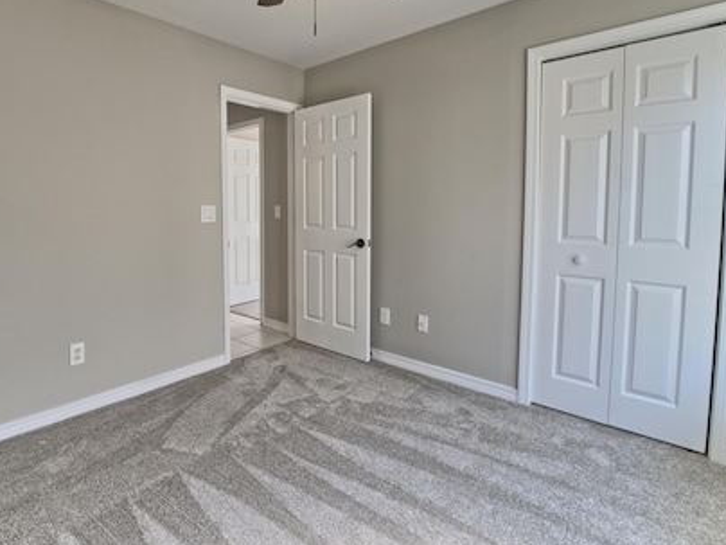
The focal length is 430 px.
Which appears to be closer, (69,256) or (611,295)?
(69,256)

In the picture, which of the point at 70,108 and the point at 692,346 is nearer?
the point at 70,108

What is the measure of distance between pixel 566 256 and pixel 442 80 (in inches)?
53.1

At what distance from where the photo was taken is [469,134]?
2863mm

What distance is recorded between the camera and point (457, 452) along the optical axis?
2.29 metres

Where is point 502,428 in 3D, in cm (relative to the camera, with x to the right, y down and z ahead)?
(70, 81, 256)

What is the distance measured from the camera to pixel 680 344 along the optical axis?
246cm

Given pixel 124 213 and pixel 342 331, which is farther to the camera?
pixel 342 331

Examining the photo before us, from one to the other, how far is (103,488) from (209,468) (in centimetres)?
45

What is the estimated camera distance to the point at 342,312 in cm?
348

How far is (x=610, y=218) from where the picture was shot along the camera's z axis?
8.30 ft

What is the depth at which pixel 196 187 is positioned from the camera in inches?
111

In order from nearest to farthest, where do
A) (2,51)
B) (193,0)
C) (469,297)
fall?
(2,51) < (193,0) < (469,297)

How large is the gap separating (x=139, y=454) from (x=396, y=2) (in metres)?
2.85

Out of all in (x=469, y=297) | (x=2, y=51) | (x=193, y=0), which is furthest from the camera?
(x=469, y=297)

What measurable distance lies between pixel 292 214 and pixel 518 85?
1972 millimetres

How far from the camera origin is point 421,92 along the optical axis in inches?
118

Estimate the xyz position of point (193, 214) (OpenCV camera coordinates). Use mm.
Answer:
(-1208, -406, 2821)

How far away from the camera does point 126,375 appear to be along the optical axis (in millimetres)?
2537

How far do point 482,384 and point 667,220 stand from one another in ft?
4.47

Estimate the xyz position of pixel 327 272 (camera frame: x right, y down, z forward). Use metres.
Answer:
(-0.32, -0.01, 3.53)

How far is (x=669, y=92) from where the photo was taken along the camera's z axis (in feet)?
7.55

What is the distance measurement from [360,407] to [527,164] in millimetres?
1735
